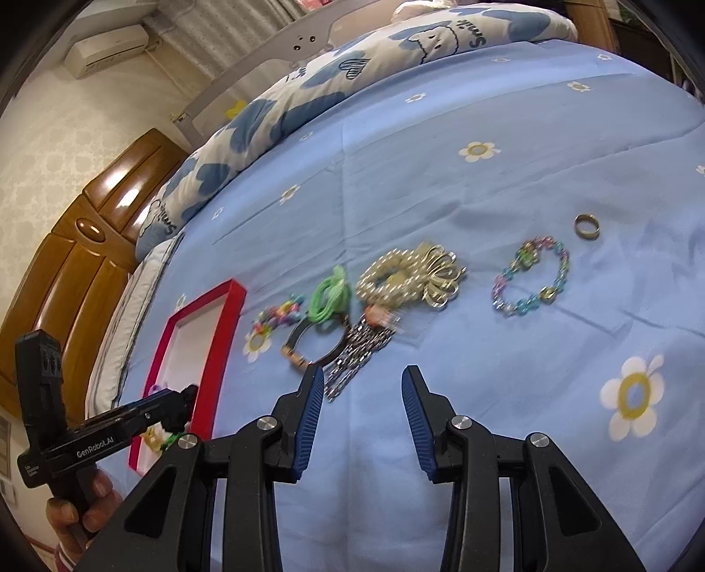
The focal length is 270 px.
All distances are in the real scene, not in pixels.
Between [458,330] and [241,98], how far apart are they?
1781mm

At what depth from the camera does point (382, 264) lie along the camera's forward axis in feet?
0.754

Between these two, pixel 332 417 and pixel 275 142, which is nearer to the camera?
pixel 332 417

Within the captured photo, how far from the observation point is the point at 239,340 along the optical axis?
0.983 ft

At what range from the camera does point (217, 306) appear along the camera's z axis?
14.87 inches

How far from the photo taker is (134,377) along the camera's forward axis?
0.461 meters

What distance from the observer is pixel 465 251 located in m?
0.204

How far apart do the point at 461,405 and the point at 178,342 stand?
45.7 cm

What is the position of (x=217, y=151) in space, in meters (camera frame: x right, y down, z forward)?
(-0.484, -0.522, 0.738)

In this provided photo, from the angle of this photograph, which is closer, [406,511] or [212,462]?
[212,462]

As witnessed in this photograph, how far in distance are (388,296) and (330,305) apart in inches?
2.04

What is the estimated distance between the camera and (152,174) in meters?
1.094

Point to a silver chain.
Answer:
[352, 357]

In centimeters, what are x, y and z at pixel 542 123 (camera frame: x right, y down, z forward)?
(24.0, -23.4, 23.4)

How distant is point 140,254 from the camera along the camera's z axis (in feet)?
2.787

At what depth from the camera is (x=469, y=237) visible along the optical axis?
0.686 feet

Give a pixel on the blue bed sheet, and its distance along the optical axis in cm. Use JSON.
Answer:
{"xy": [484, 185], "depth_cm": 23.3}

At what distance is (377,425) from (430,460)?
10.0cm
